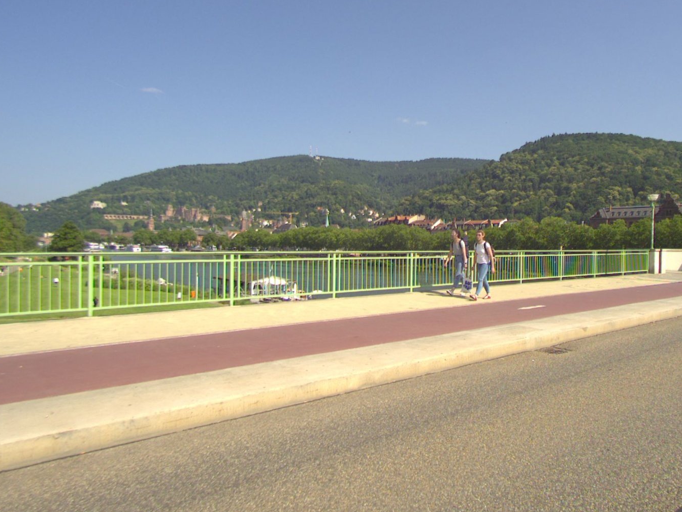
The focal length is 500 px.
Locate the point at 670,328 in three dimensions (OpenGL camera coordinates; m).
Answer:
(6.04, -1.29, -8.77)

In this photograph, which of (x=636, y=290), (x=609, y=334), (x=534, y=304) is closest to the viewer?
(x=609, y=334)

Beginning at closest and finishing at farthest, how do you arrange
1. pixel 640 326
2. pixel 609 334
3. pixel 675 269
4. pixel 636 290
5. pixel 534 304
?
pixel 609 334
pixel 640 326
pixel 534 304
pixel 636 290
pixel 675 269

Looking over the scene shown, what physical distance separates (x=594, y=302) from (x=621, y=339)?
11.0 ft

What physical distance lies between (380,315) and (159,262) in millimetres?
4032

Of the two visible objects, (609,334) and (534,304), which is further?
(534,304)

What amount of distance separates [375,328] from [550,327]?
2845mm

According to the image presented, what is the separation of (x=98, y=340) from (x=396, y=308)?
5.15m

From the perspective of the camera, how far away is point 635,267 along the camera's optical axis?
20.6 m

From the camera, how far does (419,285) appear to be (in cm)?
1319

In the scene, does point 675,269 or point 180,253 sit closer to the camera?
point 180,253

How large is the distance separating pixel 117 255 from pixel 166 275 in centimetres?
86

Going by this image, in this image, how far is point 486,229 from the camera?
11603 mm

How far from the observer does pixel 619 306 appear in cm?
1040

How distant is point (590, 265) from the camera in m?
18.4

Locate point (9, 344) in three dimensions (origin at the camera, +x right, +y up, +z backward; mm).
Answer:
(-4093, -1051, -6672)

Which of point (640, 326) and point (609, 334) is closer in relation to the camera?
point (609, 334)

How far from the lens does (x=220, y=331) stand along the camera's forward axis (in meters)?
7.45

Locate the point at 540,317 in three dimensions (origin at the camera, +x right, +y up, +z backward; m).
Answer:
(3.60, -1.07, -8.85)

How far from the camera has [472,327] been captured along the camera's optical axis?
7.90 m

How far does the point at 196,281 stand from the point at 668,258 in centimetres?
2428

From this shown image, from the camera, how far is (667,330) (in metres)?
8.60

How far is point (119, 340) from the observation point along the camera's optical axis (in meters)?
6.90
